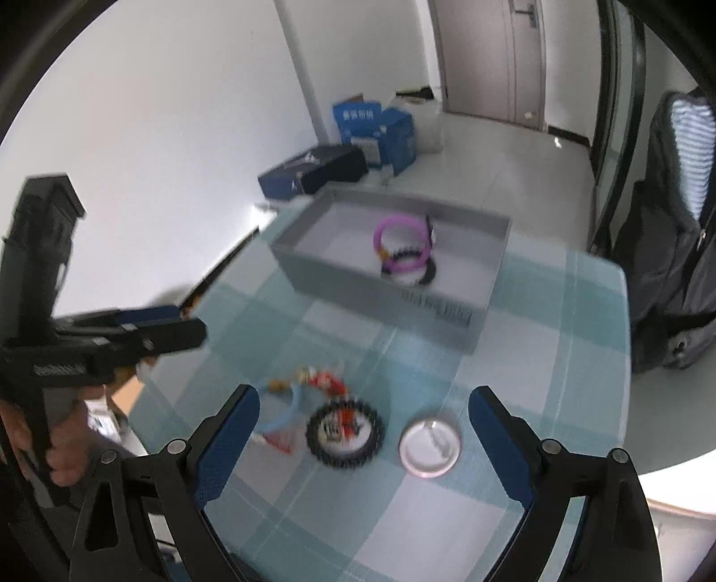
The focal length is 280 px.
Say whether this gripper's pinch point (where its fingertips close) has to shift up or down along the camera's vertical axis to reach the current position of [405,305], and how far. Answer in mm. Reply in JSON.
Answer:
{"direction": "up", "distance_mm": 39}

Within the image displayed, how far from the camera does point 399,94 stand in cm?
106.2

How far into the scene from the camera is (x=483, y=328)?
20.6cm

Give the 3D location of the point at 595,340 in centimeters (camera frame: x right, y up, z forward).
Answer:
(19.4, -2.6, 17.2)

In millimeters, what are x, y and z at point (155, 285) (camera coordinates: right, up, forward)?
(-717, 86, 744)

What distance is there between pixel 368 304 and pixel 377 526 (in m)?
0.16

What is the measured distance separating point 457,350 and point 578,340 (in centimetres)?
11.0

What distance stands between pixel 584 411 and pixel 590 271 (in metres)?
0.15

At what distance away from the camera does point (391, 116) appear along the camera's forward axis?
1.01 metres

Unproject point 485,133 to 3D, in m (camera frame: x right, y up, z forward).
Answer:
(0.803, 1.177, 1.431)

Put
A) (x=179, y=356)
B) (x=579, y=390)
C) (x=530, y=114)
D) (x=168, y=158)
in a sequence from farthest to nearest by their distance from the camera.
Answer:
(x=530, y=114) → (x=168, y=158) → (x=179, y=356) → (x=579, y=390)

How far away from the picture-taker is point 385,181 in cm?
104.8

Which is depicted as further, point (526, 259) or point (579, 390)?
point (526, 259)

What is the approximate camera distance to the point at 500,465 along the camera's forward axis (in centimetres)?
7.3

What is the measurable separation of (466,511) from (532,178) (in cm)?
140.5

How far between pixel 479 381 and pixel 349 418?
0.318 feet

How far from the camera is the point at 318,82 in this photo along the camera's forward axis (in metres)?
0.92

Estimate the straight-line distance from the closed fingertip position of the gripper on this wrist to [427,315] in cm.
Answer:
7.3

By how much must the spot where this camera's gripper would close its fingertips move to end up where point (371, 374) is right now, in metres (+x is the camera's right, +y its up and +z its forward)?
(0.004, -0.011, 0.075)

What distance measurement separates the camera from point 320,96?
0.97 metres

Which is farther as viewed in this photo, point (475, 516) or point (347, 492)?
point (347, 492)

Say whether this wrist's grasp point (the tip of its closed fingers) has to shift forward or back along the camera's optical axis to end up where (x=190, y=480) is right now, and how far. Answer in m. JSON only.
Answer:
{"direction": "back", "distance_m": 0.076}

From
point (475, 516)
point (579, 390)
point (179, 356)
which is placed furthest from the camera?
point (179, 356)

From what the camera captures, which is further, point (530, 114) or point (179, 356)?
point (530, 114)

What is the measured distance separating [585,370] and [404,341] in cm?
15.3

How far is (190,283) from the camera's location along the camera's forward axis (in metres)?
0.86

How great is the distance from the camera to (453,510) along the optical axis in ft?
0.44
